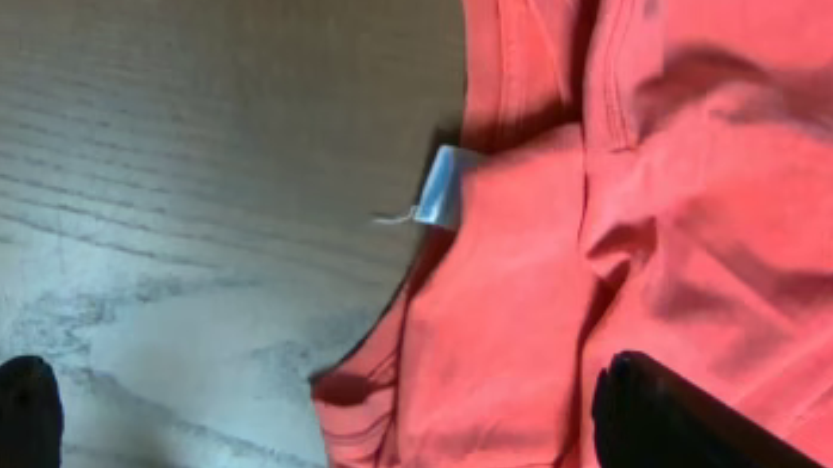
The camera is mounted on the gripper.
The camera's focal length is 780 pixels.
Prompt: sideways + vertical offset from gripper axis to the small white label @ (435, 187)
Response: You'd move 0.041 m right and 0.082 m down.

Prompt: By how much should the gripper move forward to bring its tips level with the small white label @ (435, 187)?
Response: Roughly 0.187 m ahead of the tips.

